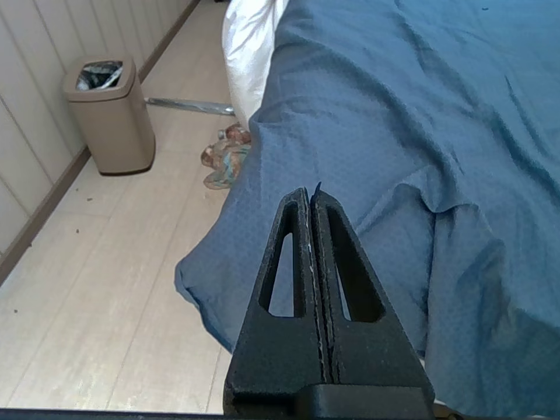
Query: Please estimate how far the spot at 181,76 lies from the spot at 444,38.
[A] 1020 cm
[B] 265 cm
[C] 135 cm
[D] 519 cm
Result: C
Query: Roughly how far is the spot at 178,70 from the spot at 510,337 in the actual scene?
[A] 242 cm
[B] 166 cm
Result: B
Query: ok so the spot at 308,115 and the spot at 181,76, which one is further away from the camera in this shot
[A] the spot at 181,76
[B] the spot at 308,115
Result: A
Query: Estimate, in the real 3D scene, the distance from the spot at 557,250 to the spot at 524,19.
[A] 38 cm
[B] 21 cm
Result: A
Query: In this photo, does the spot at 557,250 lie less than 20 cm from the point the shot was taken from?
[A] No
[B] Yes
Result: A
